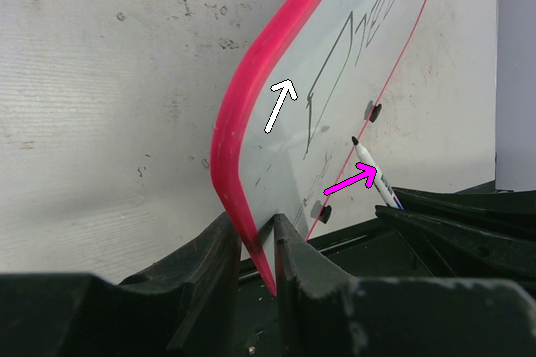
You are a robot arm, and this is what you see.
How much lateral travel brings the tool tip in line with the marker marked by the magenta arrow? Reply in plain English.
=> 8.4 cm right.
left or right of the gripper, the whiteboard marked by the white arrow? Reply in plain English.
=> Right.
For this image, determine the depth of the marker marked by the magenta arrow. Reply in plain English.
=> 24.0 cm from the camera.
